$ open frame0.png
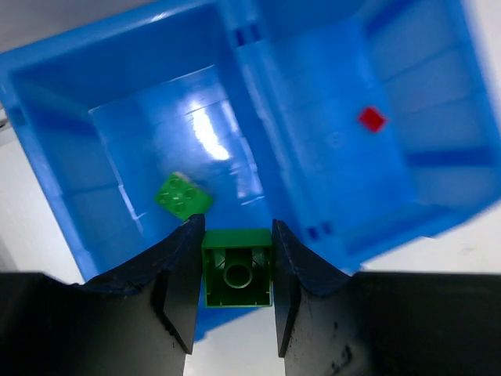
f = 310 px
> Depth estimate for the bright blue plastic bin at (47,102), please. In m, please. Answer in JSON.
{"result_m": 0.206}
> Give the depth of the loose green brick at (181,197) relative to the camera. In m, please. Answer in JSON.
{"result_m": 0.279}
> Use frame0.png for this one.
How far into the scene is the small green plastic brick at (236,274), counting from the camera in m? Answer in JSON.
{"result_m": 0.132}
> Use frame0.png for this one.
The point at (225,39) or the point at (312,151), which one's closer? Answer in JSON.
{"result": "point at (225,39)"}
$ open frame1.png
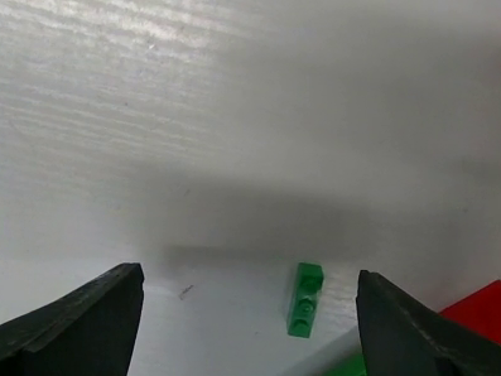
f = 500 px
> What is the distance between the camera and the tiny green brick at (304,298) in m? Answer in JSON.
{"result_m": 0.165}
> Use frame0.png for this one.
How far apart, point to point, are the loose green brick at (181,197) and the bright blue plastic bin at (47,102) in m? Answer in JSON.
{"result_m": 0.124}
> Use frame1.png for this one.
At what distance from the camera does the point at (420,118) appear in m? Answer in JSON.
{"result_m": 0.157}
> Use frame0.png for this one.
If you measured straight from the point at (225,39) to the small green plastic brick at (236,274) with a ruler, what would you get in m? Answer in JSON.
{"result_m": 0.149}
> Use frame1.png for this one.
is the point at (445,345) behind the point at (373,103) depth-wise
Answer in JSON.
{"result": false}
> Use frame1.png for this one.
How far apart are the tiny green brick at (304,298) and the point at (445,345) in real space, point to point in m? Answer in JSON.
{"result_m": 0.084}
